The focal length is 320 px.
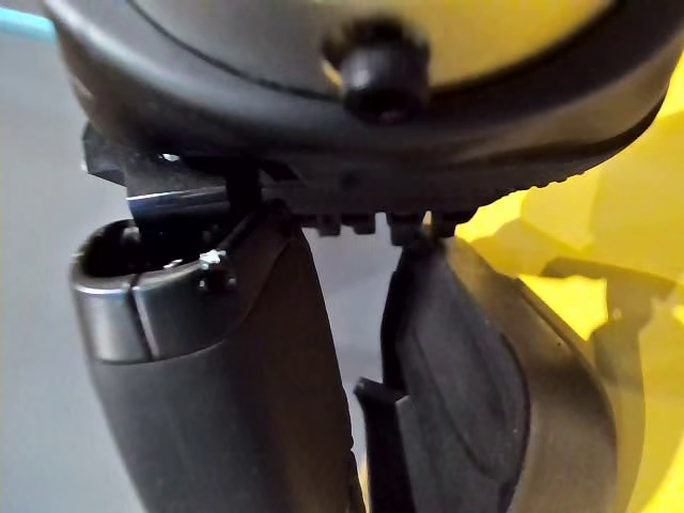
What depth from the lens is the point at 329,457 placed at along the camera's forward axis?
0.084 meters

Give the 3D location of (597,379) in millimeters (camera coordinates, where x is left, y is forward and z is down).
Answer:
(-73, 95, 35)

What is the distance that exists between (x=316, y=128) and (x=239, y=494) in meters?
0.070

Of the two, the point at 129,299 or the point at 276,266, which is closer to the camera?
the point at 129,299

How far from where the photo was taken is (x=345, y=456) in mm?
94

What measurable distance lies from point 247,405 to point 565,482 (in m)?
0.074

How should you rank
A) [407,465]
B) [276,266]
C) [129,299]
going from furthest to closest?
[407,465] > [276,266] > [129,299]

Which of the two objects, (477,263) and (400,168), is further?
(477,263)

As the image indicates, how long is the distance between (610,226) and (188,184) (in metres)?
0.152

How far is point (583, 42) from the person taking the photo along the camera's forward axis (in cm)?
5.1

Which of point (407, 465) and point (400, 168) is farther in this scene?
point (407, 465)

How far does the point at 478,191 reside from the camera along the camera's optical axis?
77 mm

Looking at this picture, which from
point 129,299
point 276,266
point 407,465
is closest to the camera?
point 129,299

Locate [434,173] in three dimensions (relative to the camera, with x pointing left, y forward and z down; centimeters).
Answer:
(-1.8, 6.8, -1.8)

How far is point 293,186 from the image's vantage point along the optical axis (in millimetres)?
74

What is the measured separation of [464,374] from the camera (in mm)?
92

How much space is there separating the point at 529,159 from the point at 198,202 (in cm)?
6.7

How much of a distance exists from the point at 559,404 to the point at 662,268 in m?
0.083

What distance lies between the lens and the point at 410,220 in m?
0.097

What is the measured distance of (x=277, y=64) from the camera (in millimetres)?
51

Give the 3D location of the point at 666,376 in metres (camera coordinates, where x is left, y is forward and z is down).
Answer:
(-0.114, 0.113, 0.041)

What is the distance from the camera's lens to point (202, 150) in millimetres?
62

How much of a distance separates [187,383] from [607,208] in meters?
0.158
